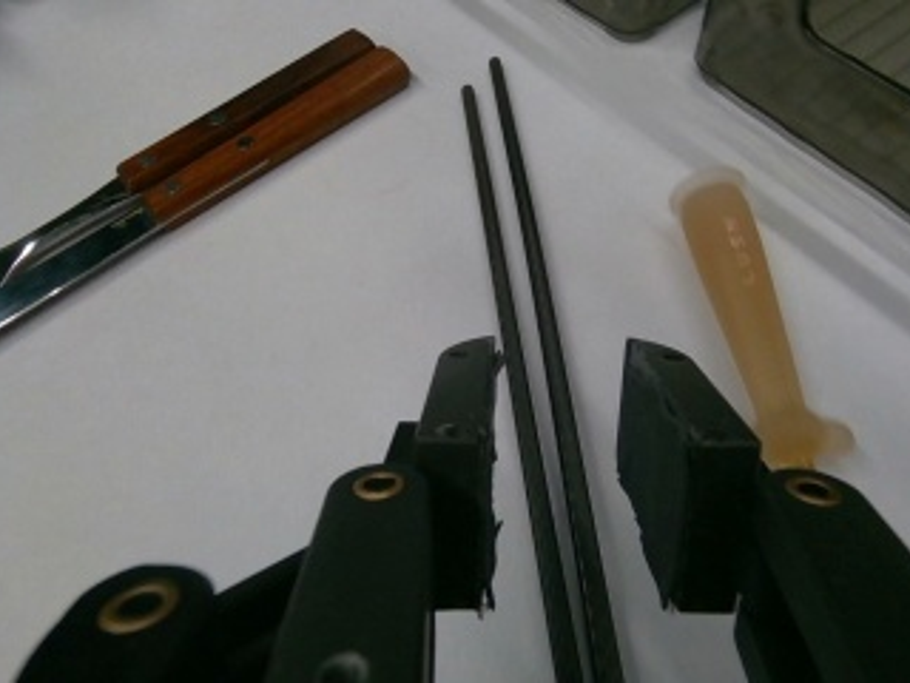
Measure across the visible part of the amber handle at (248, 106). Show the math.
Actual size ≈ 9.6 cm
Endpoints: (122, 182), (366, 36)
Apparent size = √((366 - 122)² + (182 - 36)²) = 284 px
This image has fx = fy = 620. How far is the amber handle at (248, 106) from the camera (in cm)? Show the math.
Depth = focal length · actual size / apparent size = 620 · 9.6 / 284 = 21.0 cm
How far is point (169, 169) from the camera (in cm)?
20.2
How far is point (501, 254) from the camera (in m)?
0.179
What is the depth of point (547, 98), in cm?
21.0
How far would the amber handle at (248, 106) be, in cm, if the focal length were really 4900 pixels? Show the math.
Depth = focal length · actual size / apparent size = 4900 · 9.6 / 284 = 165.6 cm
